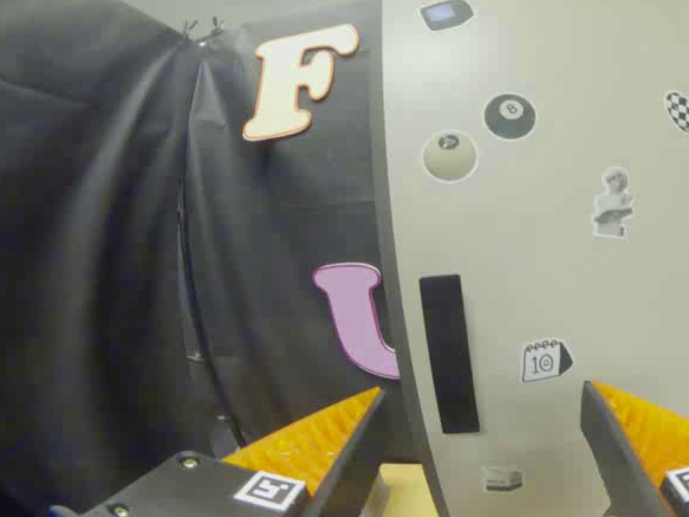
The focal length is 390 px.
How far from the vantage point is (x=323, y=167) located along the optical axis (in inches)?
24.98

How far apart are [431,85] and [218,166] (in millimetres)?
534

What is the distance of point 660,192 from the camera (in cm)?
20.2

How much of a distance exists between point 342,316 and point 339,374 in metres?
0.118

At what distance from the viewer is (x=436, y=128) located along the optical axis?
256mm

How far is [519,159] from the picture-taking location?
237 millimetres

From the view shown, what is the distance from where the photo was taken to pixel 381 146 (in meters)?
0.270

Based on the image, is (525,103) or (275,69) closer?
(525,103)

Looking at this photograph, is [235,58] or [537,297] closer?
[537,297]

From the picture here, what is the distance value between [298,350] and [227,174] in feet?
1.226

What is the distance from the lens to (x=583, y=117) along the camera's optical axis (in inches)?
8.62

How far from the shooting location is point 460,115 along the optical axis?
0.249 m

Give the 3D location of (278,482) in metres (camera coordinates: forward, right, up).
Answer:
(0.080, -0.022, -0.061)

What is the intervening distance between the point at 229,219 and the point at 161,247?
148mm

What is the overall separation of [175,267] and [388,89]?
578mm

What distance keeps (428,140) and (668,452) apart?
0.253 metres

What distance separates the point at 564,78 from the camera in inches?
8.70

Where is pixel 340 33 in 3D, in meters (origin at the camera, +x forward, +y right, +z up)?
(0.637, -0.048, 0.484)

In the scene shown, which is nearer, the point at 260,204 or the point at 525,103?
the point at 525,103

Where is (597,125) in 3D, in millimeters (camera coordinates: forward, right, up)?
(216, 172, 110)

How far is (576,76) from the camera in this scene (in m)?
0.218
